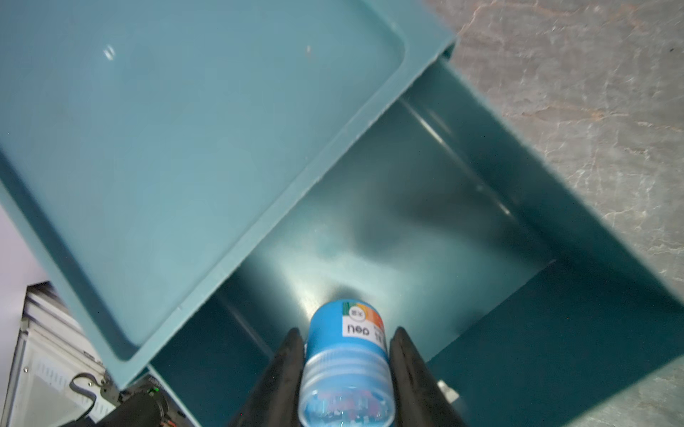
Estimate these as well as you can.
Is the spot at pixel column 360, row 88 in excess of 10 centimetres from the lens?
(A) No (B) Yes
A
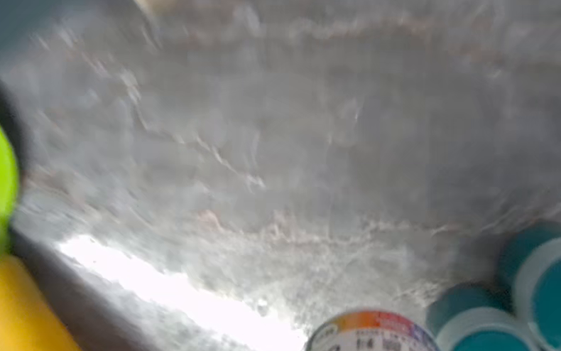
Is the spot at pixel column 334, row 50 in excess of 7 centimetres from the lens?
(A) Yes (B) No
A
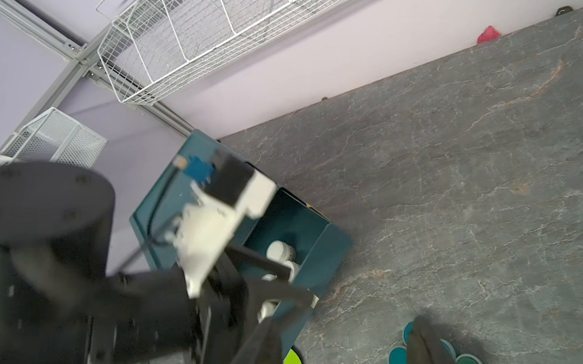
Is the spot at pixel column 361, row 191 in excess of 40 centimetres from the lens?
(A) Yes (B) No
A
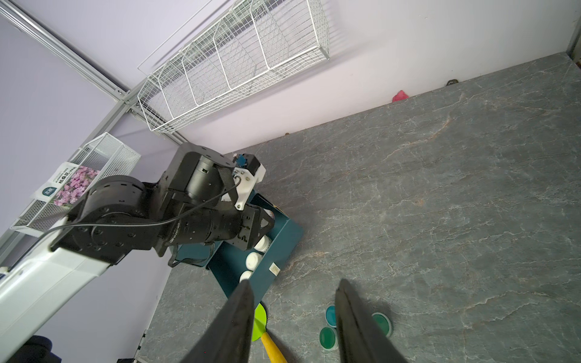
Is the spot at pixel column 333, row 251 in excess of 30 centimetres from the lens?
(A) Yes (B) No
A
